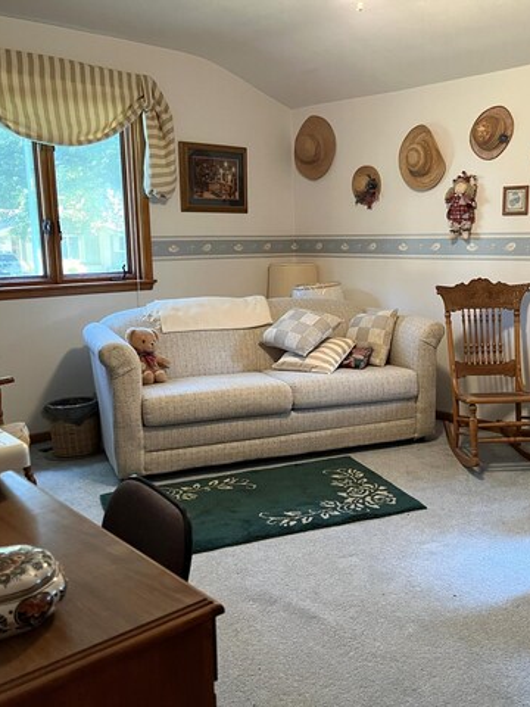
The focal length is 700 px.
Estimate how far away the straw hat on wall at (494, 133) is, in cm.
423.0
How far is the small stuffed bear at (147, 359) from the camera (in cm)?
382.2
